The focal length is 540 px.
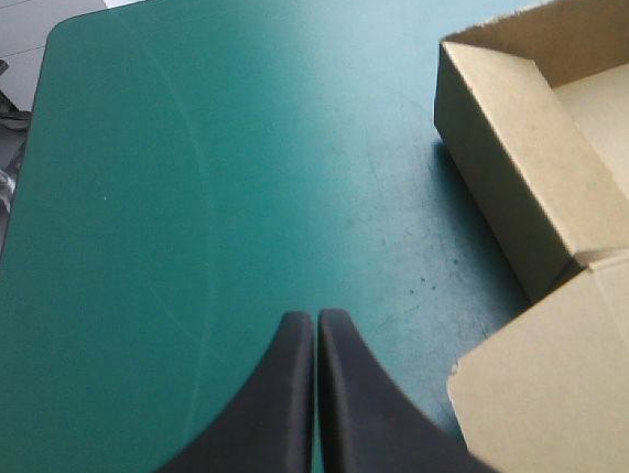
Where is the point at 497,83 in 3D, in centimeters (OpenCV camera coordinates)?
(13.1, -11.0, 38.9)

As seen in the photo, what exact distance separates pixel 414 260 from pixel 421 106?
0.525 ft

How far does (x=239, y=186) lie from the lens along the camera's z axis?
491mm

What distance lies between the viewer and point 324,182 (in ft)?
1.57

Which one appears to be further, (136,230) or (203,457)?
(136,230)

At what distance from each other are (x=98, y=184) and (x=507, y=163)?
0.37 meters

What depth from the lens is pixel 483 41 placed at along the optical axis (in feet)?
1.35

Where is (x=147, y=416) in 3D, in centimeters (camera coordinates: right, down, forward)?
(-12.1, 13.0, 40.3)

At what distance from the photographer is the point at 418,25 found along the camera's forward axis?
555 millimetres

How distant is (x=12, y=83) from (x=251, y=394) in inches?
65.10

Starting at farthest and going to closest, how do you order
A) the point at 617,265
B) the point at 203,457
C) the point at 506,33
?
the point at 506,33
the point at 617,265
the point at 203,457

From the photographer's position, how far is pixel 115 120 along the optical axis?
553 millimetres

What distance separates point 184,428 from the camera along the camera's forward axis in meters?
0.40

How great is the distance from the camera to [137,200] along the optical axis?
499mm

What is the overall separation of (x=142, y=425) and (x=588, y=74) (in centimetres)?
47.1

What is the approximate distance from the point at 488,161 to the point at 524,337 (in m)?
0.14

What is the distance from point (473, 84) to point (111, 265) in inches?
12.84

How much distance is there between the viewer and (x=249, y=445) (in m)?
0.07

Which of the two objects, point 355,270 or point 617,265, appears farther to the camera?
point 355,270

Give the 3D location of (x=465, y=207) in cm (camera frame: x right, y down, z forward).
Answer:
(12.4, -2.4, 44.7)

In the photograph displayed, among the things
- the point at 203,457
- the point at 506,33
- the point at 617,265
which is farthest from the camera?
the point at 506,33

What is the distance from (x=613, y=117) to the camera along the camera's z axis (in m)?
0.47
